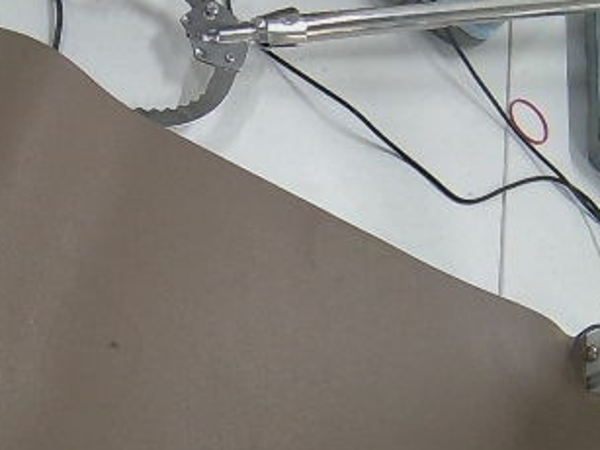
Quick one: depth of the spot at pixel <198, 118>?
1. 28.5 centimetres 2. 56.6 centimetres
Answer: 2
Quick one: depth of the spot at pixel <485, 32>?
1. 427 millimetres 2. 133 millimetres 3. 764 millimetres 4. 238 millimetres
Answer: 3
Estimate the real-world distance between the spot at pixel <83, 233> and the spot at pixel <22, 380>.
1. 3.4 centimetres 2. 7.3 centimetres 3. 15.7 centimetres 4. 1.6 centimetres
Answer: 2
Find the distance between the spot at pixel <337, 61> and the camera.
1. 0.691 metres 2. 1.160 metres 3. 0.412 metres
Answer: 1
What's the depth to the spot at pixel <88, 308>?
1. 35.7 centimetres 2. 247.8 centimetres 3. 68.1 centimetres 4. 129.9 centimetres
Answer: 1
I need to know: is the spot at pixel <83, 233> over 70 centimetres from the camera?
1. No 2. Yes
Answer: 1
